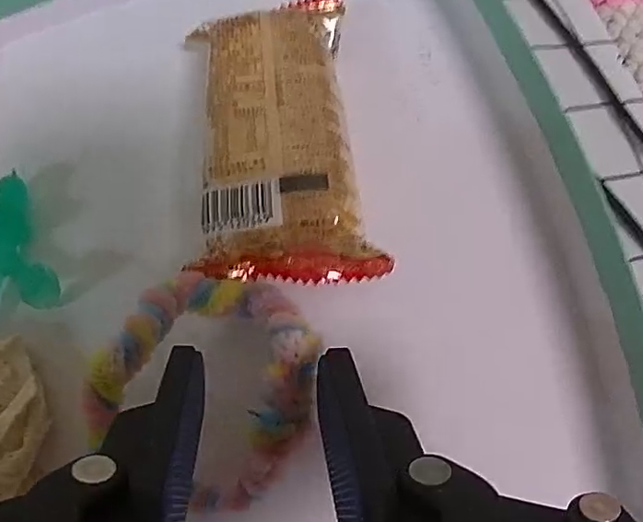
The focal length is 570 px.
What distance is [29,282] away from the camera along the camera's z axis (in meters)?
0.159

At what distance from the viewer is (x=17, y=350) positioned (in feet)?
0.496

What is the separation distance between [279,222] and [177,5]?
0.402ft

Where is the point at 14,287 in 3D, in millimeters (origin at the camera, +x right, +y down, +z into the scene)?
(-96, 10, 160)

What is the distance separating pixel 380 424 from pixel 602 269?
0.081m

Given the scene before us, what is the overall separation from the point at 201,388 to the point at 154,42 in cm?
14.5

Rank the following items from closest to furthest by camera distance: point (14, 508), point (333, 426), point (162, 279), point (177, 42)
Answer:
point (14, 508), point (333, 426), point (162, 279), point (177, 42)

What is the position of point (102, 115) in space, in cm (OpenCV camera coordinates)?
(-7.9, -5.2, 19.0)

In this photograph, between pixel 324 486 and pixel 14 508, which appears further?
pixel 324 486

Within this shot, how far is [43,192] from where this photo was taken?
7.09 inches

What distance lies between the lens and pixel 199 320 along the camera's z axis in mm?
160

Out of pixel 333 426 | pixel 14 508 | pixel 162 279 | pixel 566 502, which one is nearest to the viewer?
pixel 14 508

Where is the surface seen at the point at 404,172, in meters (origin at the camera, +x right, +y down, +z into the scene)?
(0.026, -0.027, 0.174)

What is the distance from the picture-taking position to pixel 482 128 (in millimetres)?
178

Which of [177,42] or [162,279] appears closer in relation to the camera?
[162,279]

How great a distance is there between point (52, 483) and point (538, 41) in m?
0.209

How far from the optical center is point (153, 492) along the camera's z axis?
0.255 feet

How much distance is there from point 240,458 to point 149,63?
5.65 inches

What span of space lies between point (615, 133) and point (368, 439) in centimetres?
14.9

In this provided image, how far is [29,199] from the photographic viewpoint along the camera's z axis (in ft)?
0.585

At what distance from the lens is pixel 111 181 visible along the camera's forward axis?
18.0 cm

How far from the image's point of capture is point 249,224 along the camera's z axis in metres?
0.141

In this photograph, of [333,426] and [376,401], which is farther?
[376,401]
